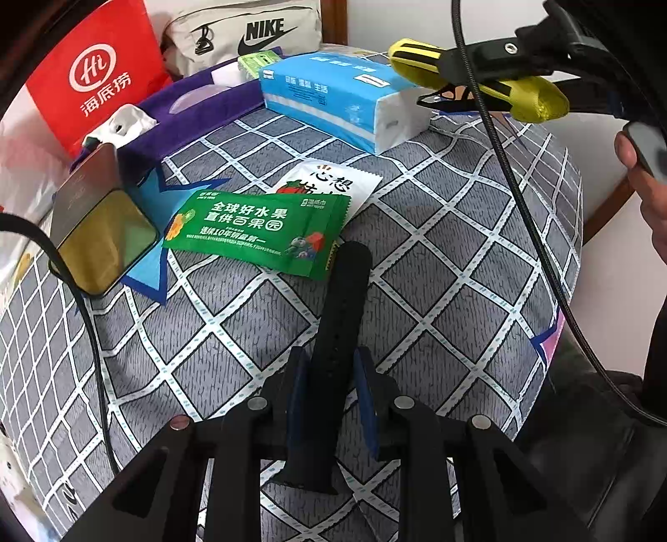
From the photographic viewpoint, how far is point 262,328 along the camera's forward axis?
0.13 metres

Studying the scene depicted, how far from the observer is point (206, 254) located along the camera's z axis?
147 mm

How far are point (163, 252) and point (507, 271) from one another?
233 millimetres

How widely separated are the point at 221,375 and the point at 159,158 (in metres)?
0.23

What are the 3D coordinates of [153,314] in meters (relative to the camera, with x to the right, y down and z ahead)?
(-0.109, 0.015, 0.132)

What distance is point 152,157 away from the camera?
7.53 inches

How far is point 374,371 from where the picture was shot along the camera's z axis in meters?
0.10

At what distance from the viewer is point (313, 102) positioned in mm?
178

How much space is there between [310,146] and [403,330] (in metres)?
0.17

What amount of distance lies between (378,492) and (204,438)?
8.6 centimetres

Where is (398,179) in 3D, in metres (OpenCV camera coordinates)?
(0.052, -0.082, 0.172)

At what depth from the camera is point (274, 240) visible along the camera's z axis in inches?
5.60

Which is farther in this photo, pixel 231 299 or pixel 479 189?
pixel 479 189

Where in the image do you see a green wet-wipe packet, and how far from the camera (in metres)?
(259, 227), 0.146 metres

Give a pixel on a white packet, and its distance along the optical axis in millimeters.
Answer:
(334, 179), 164 millimeters

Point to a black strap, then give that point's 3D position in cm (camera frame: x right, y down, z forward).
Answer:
[338,334], at (0.5, 2.1, 12.2)

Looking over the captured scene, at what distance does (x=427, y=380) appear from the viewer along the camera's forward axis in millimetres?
117

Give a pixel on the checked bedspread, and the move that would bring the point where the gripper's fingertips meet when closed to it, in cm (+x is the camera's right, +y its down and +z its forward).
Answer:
(438, 300), offset (6.2, -2.8, 0.5)

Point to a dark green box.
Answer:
(96, 217)

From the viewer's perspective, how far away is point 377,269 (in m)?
0.14

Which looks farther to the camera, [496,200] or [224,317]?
[496,200]
